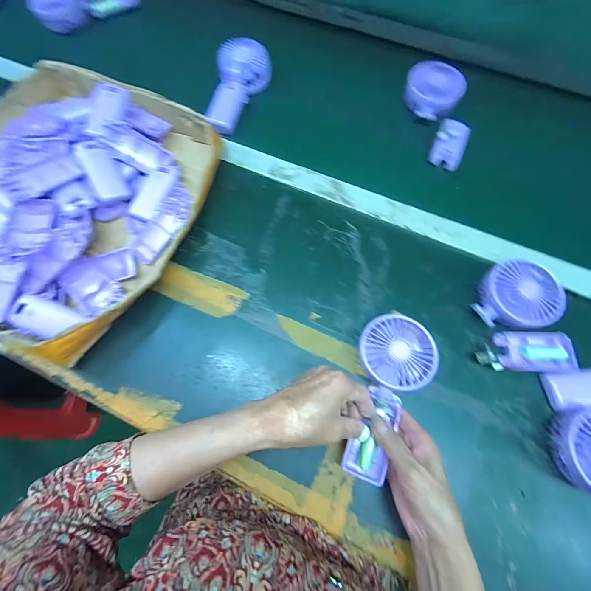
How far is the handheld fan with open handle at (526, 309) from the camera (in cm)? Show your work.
Opposite edges: (524, 259), (524, 371)
Real size ≈ 14.2 cm
Apparent size = 371 - 259 = 112 px
Focal length ≈ 290 px
Depth = focal length × real size / apparent size = 290 × 14.2 / 112 = 36.8 cm
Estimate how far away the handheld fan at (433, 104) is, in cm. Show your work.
Opposite edges: (437, 60), (444, 169)
Real size ≈ 17.8 cm
Apparent size = √((444 - 437)² + (169 - 60)²) = 109 px
Depth = focal length × real size / apparent size = 290 × 17.8 / 109 = 47.4 cm
